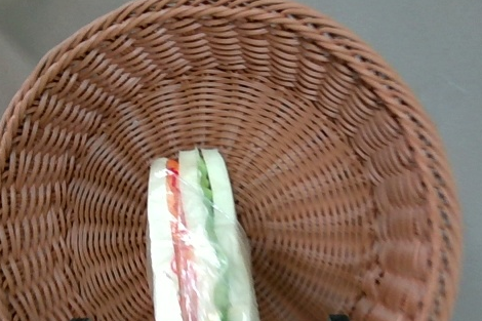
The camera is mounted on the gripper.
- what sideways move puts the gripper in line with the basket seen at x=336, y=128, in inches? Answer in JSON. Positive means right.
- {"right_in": 3.2}
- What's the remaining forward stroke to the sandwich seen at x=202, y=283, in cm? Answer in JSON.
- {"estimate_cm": 3.0}
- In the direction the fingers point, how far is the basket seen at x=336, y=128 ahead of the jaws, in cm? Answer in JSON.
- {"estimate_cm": 11.8}
